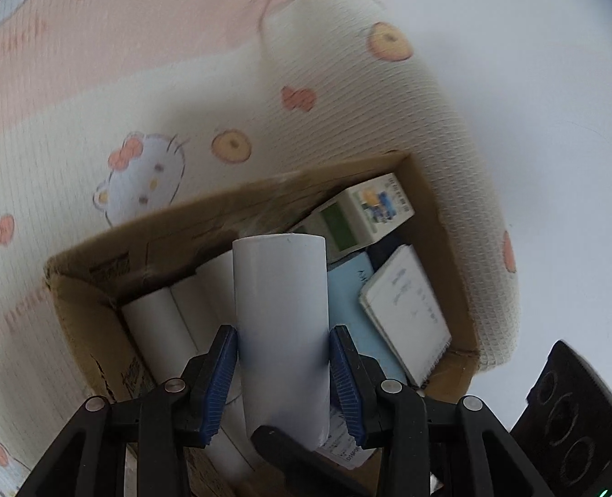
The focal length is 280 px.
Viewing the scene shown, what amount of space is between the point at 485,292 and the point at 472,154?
5.64 inches

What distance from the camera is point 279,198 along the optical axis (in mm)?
167

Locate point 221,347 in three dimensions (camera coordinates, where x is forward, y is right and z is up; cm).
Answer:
(9.8, -3.2, -3.7)

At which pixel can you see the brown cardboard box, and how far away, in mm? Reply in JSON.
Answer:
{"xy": [79, 314], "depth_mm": 88}

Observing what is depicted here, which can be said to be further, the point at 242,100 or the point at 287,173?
the point at 242,100

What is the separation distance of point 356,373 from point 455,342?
25.2 centimetres

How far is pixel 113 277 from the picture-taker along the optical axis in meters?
0.119

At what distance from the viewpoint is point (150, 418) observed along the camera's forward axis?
5.6 cm

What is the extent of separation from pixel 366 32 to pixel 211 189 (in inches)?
10.27

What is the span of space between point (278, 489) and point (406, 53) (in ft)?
1.440

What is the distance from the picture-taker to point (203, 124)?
1.094 feet

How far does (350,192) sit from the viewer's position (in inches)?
8.38

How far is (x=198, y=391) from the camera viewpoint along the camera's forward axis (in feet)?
0.237

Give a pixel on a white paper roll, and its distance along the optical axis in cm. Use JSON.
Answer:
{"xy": [282, 323], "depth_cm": 10.6}

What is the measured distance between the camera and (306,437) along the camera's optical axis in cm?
10.5

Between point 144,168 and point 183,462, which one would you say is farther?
point 144,168

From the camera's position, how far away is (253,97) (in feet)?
1.203

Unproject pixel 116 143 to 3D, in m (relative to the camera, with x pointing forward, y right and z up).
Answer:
(0.261, -0.222, 0.129)

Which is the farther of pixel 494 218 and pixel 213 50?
pixel 213 50
